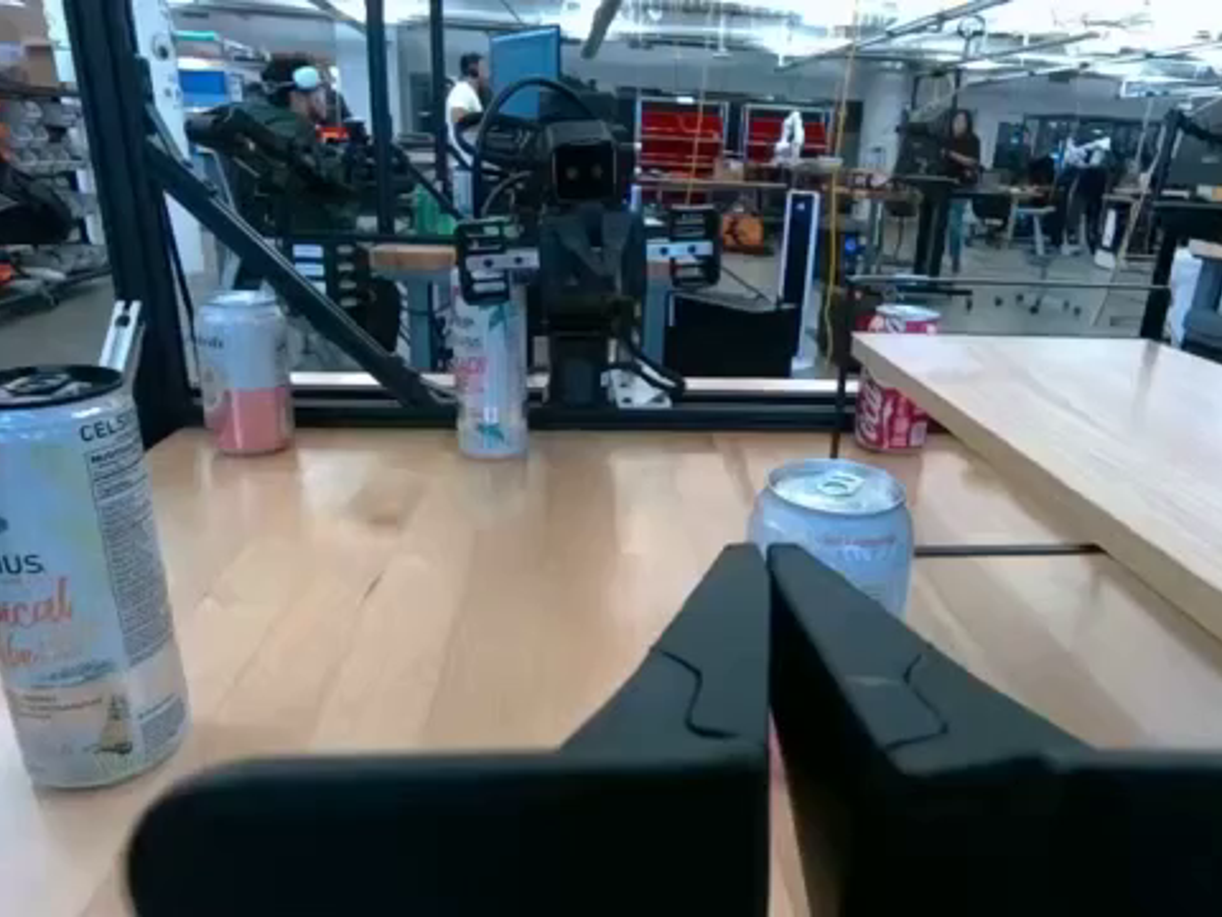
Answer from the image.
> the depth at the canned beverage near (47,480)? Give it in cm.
~27 cm
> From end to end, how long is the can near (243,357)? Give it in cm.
~13 cm
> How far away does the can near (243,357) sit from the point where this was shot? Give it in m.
~0.64 m
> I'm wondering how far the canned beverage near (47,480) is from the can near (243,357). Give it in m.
~0.40 m
